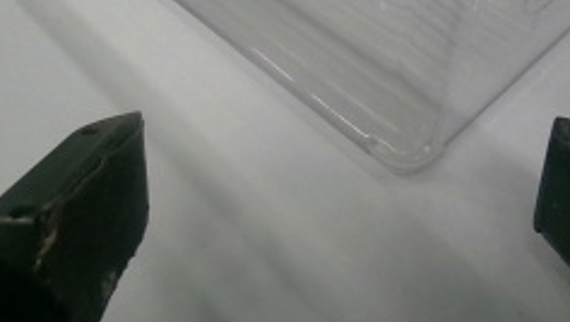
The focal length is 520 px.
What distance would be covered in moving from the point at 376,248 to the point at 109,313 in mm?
60

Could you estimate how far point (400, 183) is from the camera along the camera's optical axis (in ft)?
0.428

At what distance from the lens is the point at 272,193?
0.428 ft

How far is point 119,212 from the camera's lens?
0.087 meters

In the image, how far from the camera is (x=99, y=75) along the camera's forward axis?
6.18 inches

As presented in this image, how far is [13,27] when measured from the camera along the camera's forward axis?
0.172 metres

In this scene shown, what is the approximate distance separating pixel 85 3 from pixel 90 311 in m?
0.131

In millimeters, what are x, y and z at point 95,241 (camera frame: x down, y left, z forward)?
(12, 28, 79)

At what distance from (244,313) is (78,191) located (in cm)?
5.4

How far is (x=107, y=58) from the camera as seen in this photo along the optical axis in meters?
0.161

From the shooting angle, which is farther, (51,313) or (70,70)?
(70,70)

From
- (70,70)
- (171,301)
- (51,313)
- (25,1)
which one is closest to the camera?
(51,313)

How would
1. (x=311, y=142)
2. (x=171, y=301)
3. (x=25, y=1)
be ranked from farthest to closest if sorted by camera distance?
(x=25, y=1) → (x=311, y=142) → (x=171, y=301)

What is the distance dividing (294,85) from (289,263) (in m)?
0.054

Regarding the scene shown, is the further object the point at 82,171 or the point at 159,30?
the point at 159,30

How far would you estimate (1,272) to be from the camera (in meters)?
0.067

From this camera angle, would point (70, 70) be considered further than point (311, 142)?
Yes

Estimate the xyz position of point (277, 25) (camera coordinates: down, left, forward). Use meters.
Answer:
(-0.044, 0.002, 0.165)

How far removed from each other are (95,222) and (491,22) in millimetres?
87

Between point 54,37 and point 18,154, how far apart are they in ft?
0.154

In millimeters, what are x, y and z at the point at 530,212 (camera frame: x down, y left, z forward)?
(12, -58, 124)

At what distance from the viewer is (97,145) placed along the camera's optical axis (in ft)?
0.271

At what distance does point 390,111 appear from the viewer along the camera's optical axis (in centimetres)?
14.2
